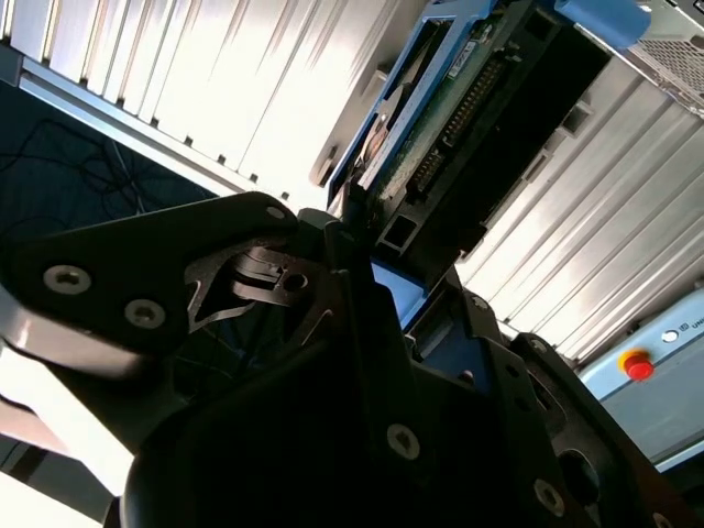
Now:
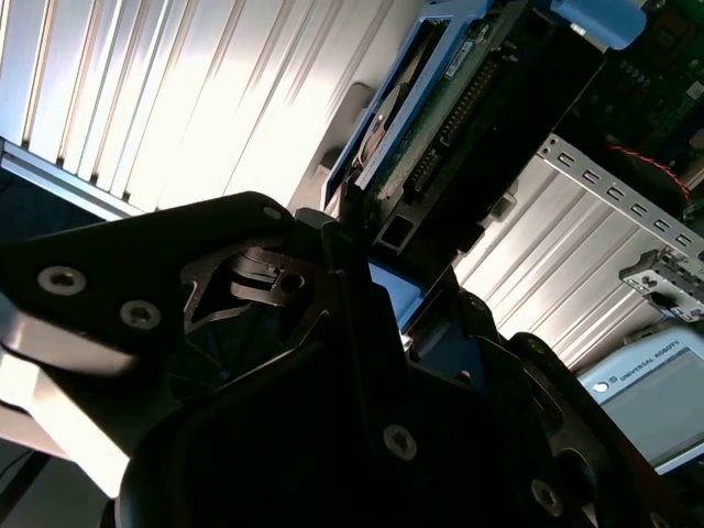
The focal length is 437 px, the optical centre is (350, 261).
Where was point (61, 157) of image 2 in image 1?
[84, 78]
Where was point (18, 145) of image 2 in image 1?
[38, 62]
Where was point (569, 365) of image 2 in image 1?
[630, 315]
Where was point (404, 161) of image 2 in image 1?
moved
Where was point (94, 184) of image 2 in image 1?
[120, 107]
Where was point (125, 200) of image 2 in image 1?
[154, 126]
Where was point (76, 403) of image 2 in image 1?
on the gripper
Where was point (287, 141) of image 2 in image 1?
[336, 53]
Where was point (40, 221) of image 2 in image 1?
[47, 199]
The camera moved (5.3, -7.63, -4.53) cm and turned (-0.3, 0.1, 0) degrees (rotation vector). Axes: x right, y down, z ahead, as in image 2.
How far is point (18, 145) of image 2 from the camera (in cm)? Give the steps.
Match in image 1: (38, 62)
Lens distortion: small
With the camera's turn undone = (38, 62) rotated by (0.3, -0.1, 0) degrees = (36, 59)
Shift in y = 59 - 145 = -86 px
Pixels from centre = 59 - 261 = -202 px
Depth = (focal length * move down - pixels from centre * move ahead) / shift = (437 * (-7.63) - (-202) * (-4.53)) / (-86) = (-3334.31 - 915.06) / (-86) = -4249.37 / (-86) = 49.4 cm
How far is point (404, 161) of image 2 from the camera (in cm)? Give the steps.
Match in image 1: it moved, so can't triangulate
Depth by eye ~ 13.3 cm
